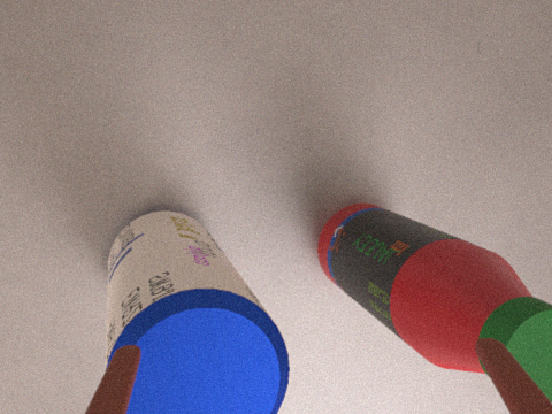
Input: Could you figure out which of the can at pixel (190, 323) and the bottle at pixel (450, 297) is farther away?
Output: bottle
Input: Estimate the distance between the camera and the surface at (405, 190). (Unit: inches)
Output: 12.8
Input: Is the surface at (160, 263) further away from the camera than the surface at (51, 202)?
Output: no
Input: which is nearer, the surface at (263, 100) or the surface at (150, 292)
Output: surface at (150, 292)
Input: Estimate the camera's range to the surface at (41, 343). (Unit: inches)
Output: 11.4
